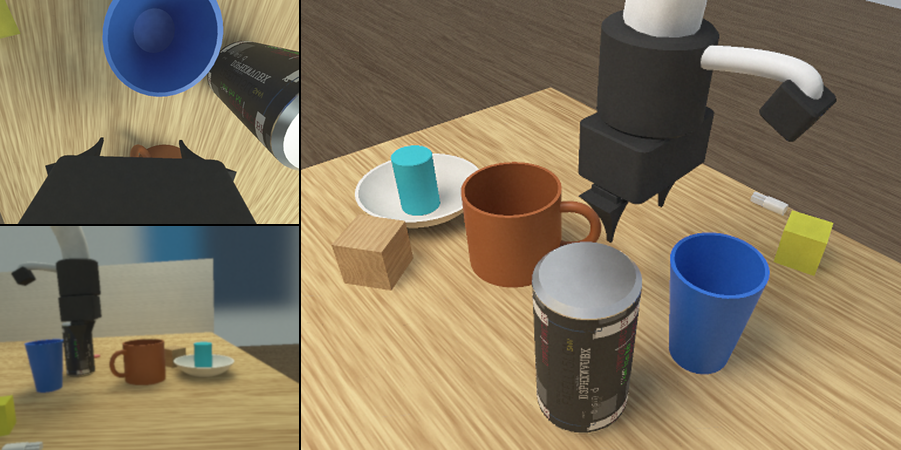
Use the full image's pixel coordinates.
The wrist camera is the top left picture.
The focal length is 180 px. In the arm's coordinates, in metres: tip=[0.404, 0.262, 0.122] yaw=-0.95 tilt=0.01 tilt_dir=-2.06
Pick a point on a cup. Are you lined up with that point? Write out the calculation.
Cup: at (162, 37)
Where the gripper would land: (142, 100)
Error right in the picture ~ 0.020 m
Error up in the picture ~ 0.076 m
Picture right, in the arm's axes = (cos(yaw), sin(yaw)) = (cos(-0.95), sin(-0.95)) = (0.582, -0.813)
Picture up, in the arm's axes = (-sin(yaw), cos(yaw)) = (0.813, 0.582)
Move = error right * picture right + error up * picture up = 0.020 * (0.582, -0.813) + 0.076 * (0.813, 0.582) = (0.073, 0.028) m
New position = tip + move = (0.404, 0.262) + (0.073, 0.028) = (0.477, 0.290) m
Length of the move = sqrt(0.073**2 + 0.028**2) = 0.078 m
Lined up (within 0.02 m)? 0.078 >= 0.02, so no
